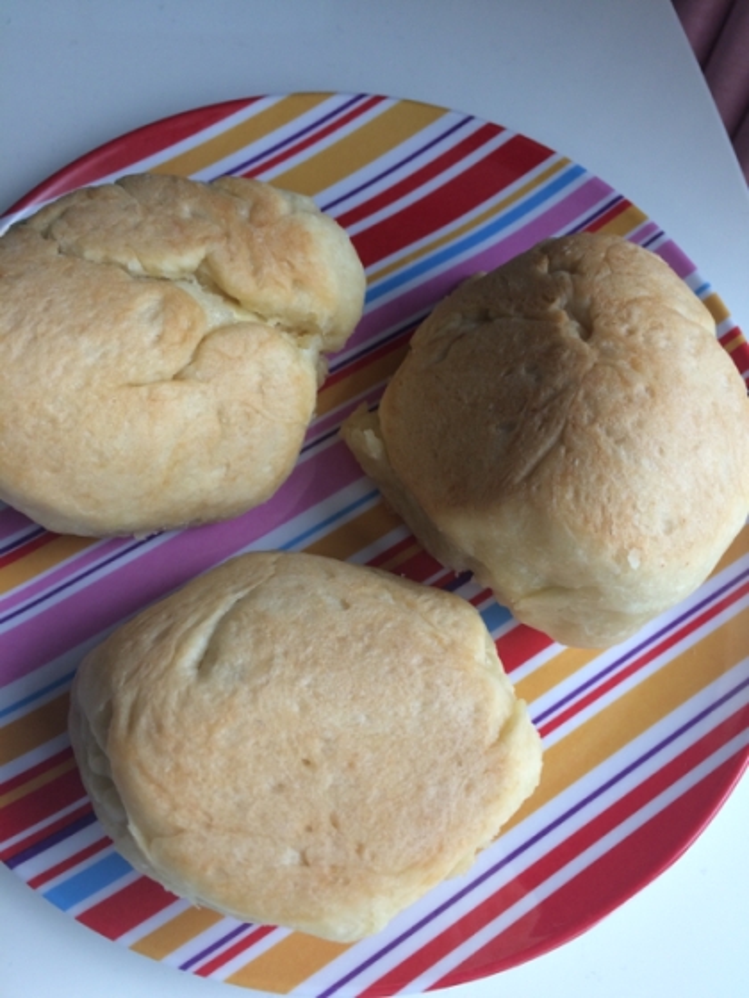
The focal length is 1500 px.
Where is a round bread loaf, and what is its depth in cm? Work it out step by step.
Position in the image: (302, 742)
Opposite edges: (70, 728), (537, 752)
Size in the image = sqrt((537 - 70)**2 + (752 - 728)**2) = 468 px
Real size ~ 9.8 cm
Depth = focal length * real size / size in the image = 1500 * 9.8 / 468 = 31.4 cm
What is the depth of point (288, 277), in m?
0.340
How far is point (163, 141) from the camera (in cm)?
36.9
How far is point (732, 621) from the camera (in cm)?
37.1
